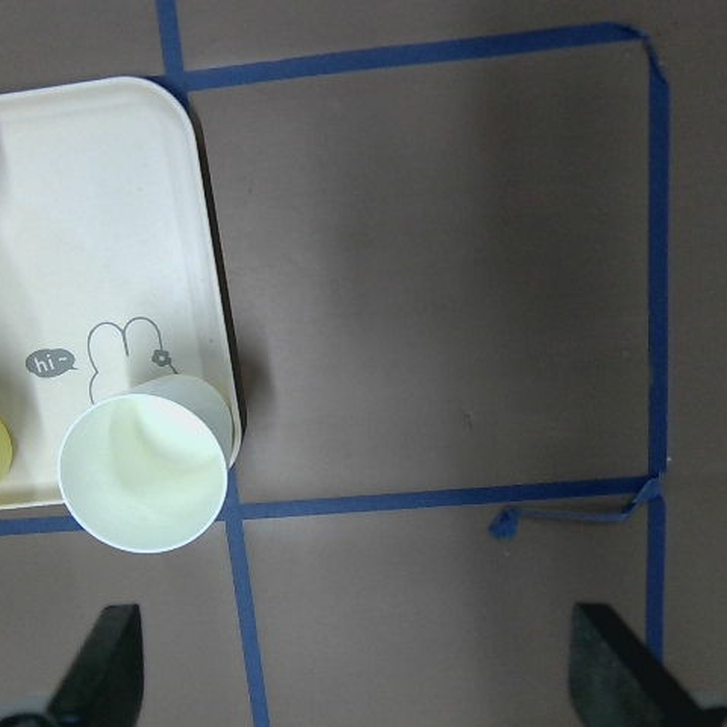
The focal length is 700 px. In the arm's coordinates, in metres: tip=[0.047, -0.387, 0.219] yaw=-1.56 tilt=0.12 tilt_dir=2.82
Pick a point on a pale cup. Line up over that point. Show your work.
Pale cup: pixel (147, 471)
Spot straight below the gripper: (347, 380)
Offset right in the picture ≈ -0.109 m
Offset up in the picture ≈ -0.046 m
Picture right, in the arm's axes = (cos(yaw), sin(yaw)) = (cos(-1.56), sin(-1.56)) = (0.011, -1.000)
Picture up, in the arm's axes = (-sin(yaw), cos(yaw)) = (1.000, 0.011)
Move = offset right × picture right + offset up × picture up = -0.109 × (0.011, -1.000) + (-0.046) × (1.000, 0.011) = (-0.047, 0.108) m
Target = tip + move = (0.047, -0.387) + (-0.047, 0.108) = (0.000, -0.279) m
Length of the move = √((-0.047)² + 0.108²) = 0.118 m
Already lined up (within 0.02 m)? 0.118 ≥ 0.02, so no
